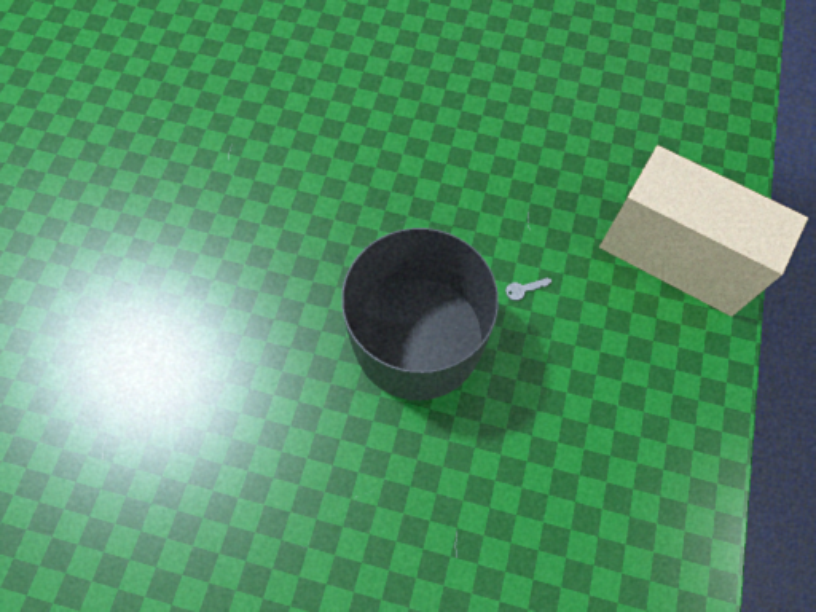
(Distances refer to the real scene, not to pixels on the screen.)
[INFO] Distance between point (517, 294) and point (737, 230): 20.6 centimetres
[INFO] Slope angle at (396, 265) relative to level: 88°
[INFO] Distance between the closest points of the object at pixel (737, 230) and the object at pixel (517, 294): 6.5 centimetres
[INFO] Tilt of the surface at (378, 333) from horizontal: 0°
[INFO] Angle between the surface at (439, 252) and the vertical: 1°
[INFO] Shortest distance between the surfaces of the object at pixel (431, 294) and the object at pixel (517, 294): 3.7 centimetres
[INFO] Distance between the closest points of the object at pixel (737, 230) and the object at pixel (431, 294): 14.6 centimetres
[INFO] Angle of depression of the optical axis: 68°
